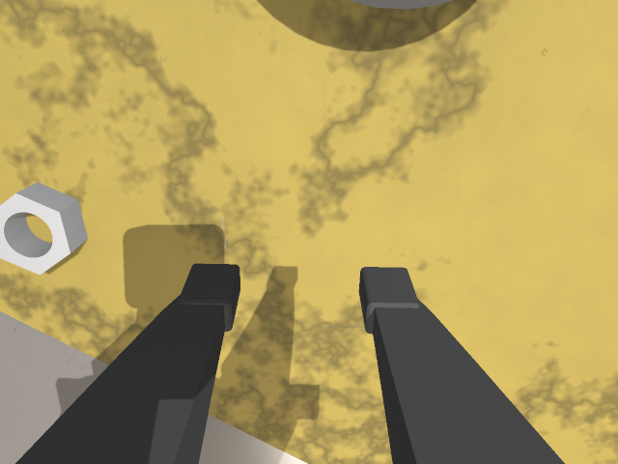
Looking at the nut at pixel (24,241) and the point at (365,18), the one further back is the nut at pixel (24,241).
The estimated distance from the nut at pixel (24,241) to the point at (530,106) is 9 in.
From the lens, the point at (530,106) is about 8 in away.
The depth of the point at (19,206) is 9 in.
The z-distance from the camera to the point at (29,177) is 9 in.
The point at (295,61) lies at roughly 8 in from the camera.
